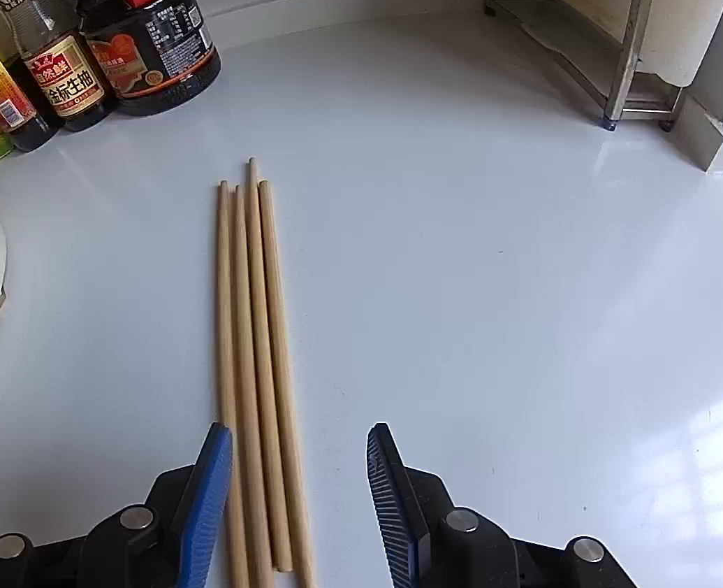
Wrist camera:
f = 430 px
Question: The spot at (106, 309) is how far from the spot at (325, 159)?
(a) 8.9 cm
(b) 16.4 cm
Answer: b

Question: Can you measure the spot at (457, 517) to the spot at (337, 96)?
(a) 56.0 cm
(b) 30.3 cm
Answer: b

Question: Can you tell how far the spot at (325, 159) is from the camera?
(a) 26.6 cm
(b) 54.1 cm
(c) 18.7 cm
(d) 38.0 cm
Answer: a

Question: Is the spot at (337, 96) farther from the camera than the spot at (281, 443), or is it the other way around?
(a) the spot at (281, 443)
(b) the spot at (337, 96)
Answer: b

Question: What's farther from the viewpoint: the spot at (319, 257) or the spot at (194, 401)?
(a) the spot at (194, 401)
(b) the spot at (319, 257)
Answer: b

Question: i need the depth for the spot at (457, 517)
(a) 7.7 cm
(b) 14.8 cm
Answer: a

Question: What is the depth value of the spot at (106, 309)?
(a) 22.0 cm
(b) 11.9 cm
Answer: a

